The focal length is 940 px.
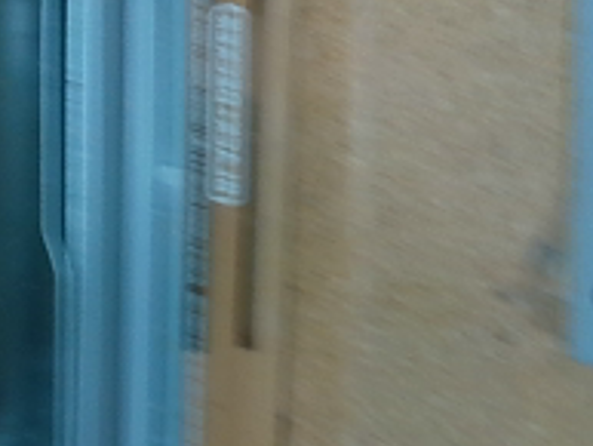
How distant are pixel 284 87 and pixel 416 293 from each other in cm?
9.6

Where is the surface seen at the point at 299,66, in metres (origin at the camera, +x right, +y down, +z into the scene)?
(0.001, -0.059, 0.359)

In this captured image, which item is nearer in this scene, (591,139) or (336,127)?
(591,139)

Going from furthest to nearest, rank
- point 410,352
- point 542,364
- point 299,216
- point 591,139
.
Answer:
point 299,216 > point 410,352 > point 542,364 > point 591,139

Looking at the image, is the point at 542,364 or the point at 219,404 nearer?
the point at 542,364

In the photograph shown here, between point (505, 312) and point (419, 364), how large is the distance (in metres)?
0.038

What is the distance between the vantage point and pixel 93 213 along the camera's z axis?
0.307m

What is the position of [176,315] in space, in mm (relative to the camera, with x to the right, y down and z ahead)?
(-39, 30, 301)

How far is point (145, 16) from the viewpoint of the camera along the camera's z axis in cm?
31.1

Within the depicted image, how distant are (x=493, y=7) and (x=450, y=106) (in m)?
0.032

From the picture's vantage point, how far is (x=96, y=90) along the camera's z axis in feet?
1.011

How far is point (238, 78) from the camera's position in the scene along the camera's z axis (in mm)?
296

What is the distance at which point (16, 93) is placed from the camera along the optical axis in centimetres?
33.0

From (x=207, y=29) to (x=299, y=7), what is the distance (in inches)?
2.52

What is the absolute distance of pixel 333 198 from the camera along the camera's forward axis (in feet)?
1.129

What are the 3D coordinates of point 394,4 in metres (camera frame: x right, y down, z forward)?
(0.033, -0.074, 0.328)

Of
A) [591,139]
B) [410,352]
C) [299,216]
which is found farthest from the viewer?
[299,216]

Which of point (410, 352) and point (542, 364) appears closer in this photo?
point (542, 364)

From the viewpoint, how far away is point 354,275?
33.5cm

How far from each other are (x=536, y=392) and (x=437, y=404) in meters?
0.037

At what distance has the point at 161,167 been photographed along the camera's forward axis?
30.6cm

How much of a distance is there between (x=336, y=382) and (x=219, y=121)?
0.106m

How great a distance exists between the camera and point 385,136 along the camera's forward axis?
1.077 feet
